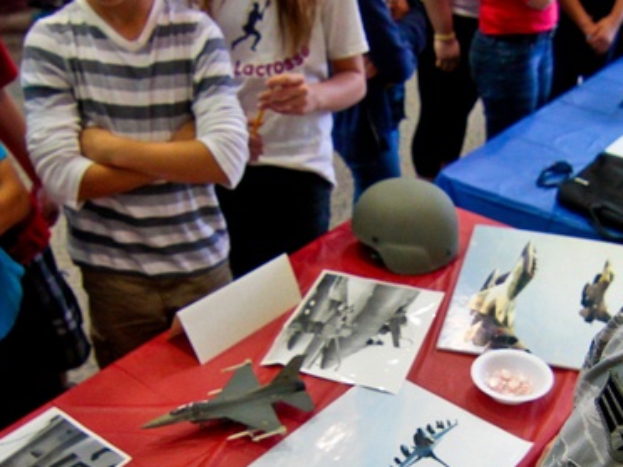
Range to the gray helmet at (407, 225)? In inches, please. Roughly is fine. The estimated depth of the gray helmet at (407, 225) from the camera is 65 inches.
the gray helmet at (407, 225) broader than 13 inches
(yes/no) No.
